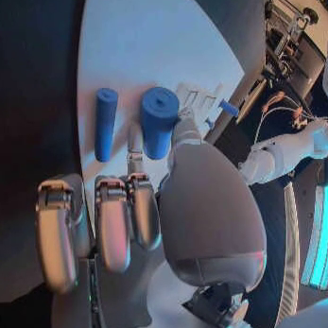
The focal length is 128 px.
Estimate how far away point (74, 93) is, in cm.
6.8
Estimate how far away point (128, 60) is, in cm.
7.8
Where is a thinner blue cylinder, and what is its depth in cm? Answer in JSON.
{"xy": [105, 124], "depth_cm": 7.9}
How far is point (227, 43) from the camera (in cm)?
14.0
